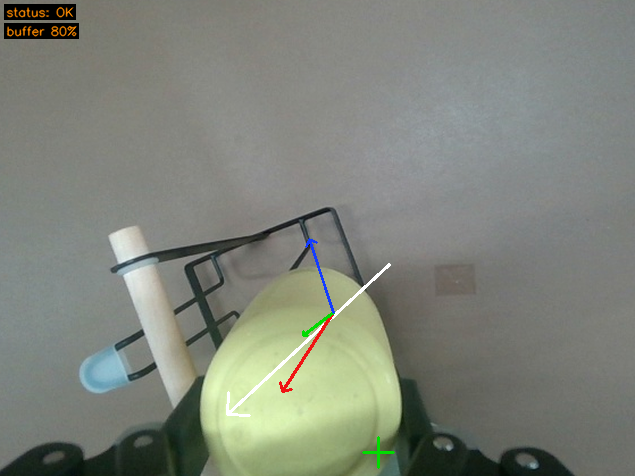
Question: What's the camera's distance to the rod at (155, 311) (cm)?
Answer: 18.0 cm

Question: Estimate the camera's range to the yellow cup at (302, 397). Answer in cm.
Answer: 12.3 cm

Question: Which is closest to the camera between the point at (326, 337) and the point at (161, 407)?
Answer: The point at (326, 337)

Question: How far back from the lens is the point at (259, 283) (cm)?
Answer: 35.8 cm

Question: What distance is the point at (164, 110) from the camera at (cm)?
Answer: 36.5 cm

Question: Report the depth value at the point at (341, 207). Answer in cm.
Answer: 34.3 cm

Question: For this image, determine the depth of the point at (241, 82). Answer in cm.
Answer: 35.2 cm

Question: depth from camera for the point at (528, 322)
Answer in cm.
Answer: 32.2 cm

